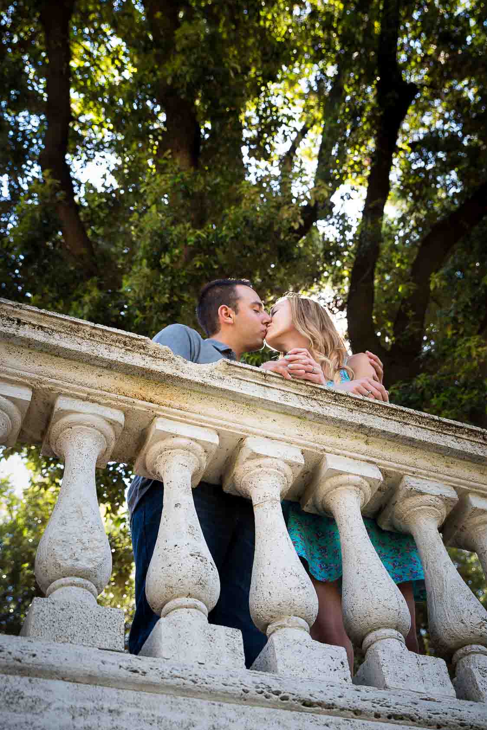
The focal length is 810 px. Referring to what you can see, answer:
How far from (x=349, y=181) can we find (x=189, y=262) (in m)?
3.17

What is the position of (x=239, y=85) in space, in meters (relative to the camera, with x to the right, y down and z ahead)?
(-0.05, -3.18, 9.24)

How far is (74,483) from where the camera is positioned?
255 cm

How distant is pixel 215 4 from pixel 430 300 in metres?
4.53

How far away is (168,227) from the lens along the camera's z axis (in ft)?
26.4

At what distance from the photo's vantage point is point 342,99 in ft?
33.0

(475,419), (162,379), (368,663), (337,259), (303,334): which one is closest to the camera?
(368,663)

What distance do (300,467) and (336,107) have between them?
777 cm

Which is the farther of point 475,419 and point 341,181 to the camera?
point 341,181

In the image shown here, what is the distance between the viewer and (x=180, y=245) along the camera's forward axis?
8.01 m

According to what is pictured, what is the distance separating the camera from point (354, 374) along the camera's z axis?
14.4 ft

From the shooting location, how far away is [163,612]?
2.32m

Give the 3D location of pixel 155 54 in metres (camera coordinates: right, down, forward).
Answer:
(-1.02, -3.60, 9.43)

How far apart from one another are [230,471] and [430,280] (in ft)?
22.0

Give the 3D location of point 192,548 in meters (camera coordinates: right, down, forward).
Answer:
(-0.15, 0.55, 2.43)

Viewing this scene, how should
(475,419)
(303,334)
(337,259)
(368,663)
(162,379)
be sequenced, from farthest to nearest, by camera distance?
(337,259) > (475,419) > (303,334) > (162,379) > (368,663)

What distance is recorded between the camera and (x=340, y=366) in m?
4.34

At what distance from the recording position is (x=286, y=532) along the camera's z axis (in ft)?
8.85

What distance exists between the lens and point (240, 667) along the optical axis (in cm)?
216

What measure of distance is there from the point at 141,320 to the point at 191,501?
5.37 meters

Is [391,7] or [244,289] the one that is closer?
[244,289]

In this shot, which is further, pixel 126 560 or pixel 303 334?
pixel 126 560

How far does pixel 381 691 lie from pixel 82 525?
38.2 inches
